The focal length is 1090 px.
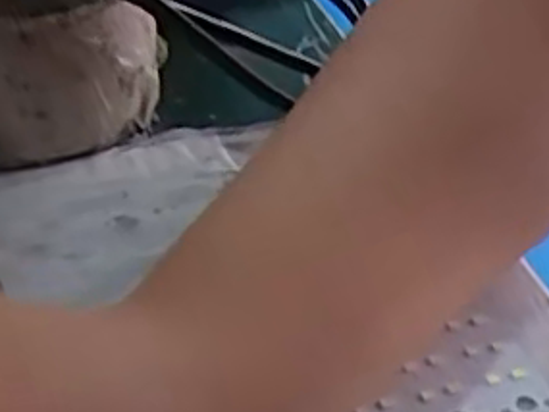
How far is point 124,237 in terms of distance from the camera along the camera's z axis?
30.0cm

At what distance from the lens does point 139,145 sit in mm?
342

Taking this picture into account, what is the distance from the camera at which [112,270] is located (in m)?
0.287

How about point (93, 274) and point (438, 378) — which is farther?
point (93, 274)

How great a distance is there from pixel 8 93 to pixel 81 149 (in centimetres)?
3.0

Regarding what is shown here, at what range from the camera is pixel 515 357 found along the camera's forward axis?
258mm

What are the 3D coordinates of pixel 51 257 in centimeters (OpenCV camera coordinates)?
(-6.0, 1.4, 29.4)

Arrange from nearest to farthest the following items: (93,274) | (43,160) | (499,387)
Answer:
(499,387) < (93,274) < (43,160)

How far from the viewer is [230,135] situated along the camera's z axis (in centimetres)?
34.5

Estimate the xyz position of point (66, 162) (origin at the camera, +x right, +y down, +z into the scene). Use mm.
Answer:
(-63, -13, 332)

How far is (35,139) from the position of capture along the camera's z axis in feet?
1.078

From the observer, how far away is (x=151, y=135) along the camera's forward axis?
347mm

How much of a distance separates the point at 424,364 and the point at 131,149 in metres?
0.127

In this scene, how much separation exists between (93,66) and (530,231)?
138 mm

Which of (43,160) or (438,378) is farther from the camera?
(43,160)

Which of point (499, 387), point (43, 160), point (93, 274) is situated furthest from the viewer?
point (43, 160)

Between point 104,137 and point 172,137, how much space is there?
21mm

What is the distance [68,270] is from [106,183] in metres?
0.037

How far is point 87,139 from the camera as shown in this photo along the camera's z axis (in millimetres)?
335

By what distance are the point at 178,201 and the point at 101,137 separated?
0.040 metres

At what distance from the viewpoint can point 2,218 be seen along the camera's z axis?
308 mm

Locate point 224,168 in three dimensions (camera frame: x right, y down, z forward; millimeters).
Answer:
(-15, -11, 328)
